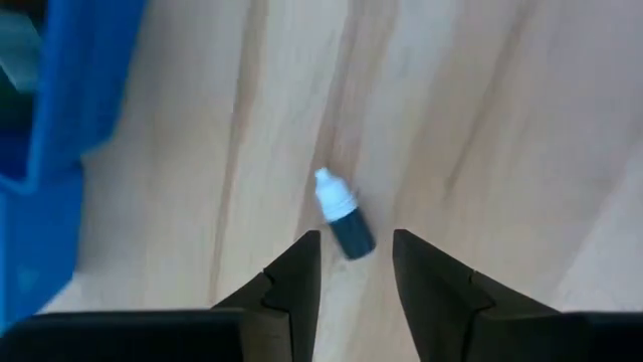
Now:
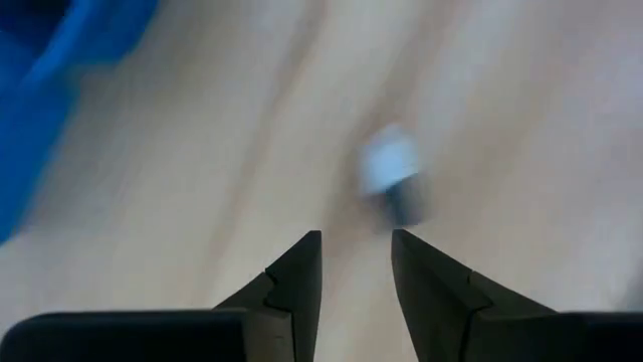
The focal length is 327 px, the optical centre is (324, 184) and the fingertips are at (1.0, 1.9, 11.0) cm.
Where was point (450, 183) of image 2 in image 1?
[410, 203]
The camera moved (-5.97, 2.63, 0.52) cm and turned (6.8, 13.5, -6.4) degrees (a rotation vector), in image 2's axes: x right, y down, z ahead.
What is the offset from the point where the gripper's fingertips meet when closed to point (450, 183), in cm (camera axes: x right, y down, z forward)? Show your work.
Match in image 1: (410, 203)
Lens distortion: small
Corrected for the turn = (410, 203) rotated by (-6.8, -13.5, 6.4) degrees = (327, 246)
Disparity in x = 327 − 450 = -123 px
Pixels from centre = 327 − 324 = 3 px
Depth = (focal length × move right − pixels from centre × move ahead) / disparity = (327 × (-5.97) − 3 × 0.52) / (-123) = (-1952.19 − 1.56) / (-123) = -1953.75 / (-123) = 15.9 cm
Right of the camera = (x − centre x) × depth / focal length = (450 − 324) × 15.9 / 327 = 6.1 cm
Down from the camera = (y − centre y) × depth / focal length = (183 − 184) × 15.9 / 327 = 0.0 cm
From the fingertips = (right, down, depth) − fingertips = (6.1, 0.0, 15.9) − (1.0, 1.9, 11.0) = (5.1, -1.9, 4.9) cm
Between the fingers? no
